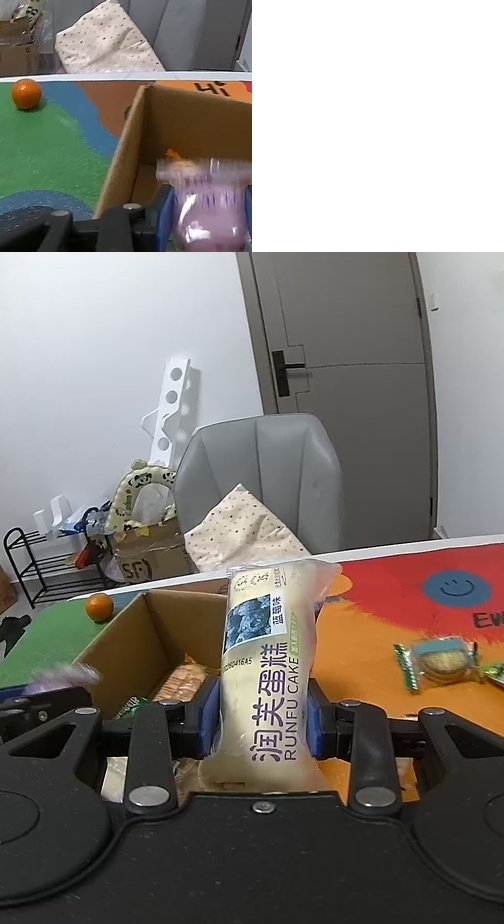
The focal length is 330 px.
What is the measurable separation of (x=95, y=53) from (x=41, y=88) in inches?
19.71

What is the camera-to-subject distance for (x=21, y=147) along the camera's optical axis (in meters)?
0.389

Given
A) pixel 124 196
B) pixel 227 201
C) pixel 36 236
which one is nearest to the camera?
pixel 36 236

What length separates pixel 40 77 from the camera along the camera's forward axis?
530 mm

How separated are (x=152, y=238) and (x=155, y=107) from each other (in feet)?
0.756

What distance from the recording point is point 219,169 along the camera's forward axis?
146 millimetres

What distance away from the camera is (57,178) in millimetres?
353

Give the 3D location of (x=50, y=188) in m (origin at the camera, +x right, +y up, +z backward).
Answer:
(-0.082, -0.064, -0.341)

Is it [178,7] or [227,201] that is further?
[178,7]

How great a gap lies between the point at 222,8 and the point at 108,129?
1809mm

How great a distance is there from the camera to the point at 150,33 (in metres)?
1.052

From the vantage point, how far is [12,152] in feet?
1.251

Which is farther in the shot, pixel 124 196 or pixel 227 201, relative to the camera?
pixel 124 196

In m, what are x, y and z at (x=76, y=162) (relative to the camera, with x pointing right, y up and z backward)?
(-0.057, -0.041, -0.374)

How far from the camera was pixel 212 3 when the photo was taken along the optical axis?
6.333 feet

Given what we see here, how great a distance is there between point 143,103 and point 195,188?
0.590 feet

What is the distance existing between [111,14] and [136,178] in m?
0.752

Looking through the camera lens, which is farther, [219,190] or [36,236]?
[219,190]

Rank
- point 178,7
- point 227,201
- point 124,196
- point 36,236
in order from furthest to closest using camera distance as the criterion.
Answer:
point 178,7, point 124,196, point 227,201, point 36,236

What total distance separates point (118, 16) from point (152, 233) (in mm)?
956

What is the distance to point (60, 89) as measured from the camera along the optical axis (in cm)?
49.9

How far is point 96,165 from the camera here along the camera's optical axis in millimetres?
373

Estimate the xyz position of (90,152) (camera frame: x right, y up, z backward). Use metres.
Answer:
(-0.042, -0.030, -0.391)
